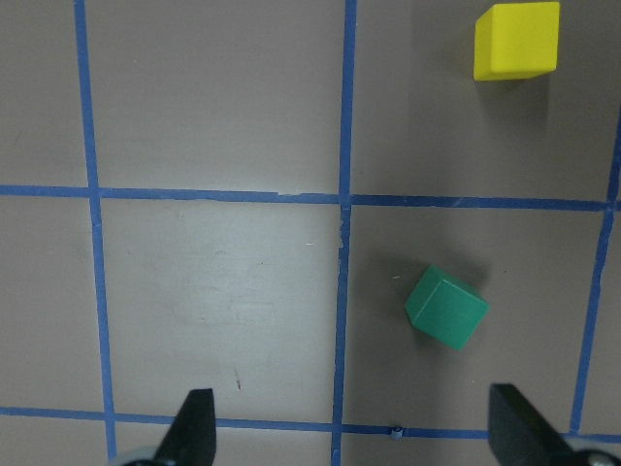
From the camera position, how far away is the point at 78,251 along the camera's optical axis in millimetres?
441

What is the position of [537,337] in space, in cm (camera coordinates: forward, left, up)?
(43.8, -21.8, -10.0)

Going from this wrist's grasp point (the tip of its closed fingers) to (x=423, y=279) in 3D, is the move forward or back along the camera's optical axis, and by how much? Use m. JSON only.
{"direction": "forward", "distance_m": 0.261}

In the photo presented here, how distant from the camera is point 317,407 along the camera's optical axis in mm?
463

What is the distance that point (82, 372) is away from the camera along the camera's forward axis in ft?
1.53

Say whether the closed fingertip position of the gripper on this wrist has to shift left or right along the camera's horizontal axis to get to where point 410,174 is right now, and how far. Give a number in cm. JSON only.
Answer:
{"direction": "right", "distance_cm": 7.7}

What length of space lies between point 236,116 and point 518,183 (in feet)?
0.86

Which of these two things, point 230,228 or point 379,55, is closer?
point 379,55

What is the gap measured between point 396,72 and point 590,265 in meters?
0.26

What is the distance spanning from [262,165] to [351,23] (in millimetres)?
145

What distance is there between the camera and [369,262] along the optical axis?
430mm

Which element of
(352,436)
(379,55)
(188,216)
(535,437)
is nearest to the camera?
(535,437)

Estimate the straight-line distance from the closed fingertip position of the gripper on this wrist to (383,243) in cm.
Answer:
27.5

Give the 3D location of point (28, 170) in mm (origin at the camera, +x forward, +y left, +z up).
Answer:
(426, 270, 61)

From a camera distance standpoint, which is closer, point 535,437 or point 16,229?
point 535,437

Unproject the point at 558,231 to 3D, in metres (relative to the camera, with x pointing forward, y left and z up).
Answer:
(0.416, -0.227, 0.003)

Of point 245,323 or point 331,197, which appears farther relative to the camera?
point 245,323

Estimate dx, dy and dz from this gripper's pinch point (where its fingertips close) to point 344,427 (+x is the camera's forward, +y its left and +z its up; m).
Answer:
(0.306, -0.021, -0.142)

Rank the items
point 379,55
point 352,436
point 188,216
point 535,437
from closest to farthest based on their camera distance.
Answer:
point 535,437
point 379,55
point 188,216
point 352,436

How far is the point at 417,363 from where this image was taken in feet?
1.47

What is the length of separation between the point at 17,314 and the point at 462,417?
1.526ft

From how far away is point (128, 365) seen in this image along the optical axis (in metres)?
0.46

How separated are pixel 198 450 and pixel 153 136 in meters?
0.35

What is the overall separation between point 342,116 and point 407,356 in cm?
24.2

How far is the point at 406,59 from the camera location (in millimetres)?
392

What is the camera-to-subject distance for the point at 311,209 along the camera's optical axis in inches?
16.62

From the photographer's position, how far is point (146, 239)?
1.427ft
